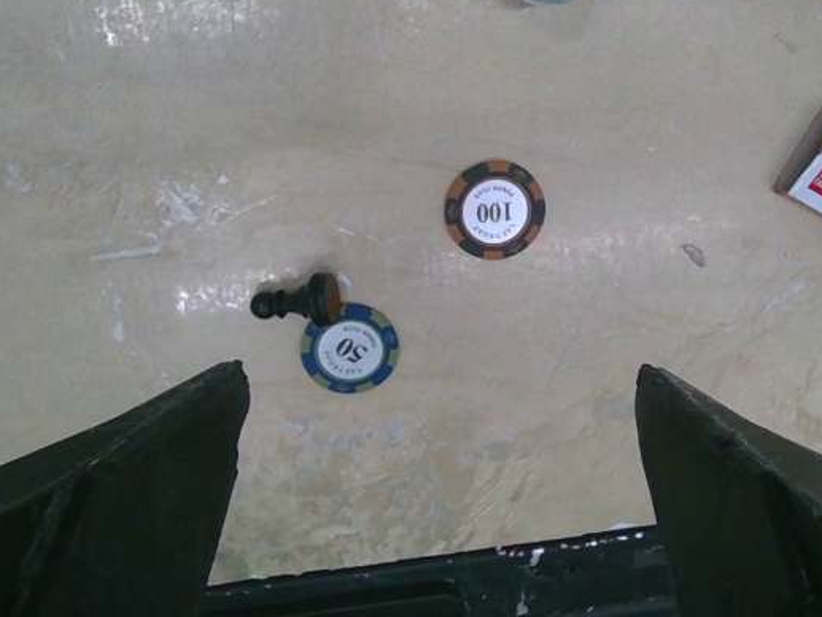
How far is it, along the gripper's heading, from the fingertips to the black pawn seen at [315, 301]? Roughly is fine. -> 0.08 metres
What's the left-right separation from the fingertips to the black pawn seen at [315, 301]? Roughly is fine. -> 0.05 metres to the left
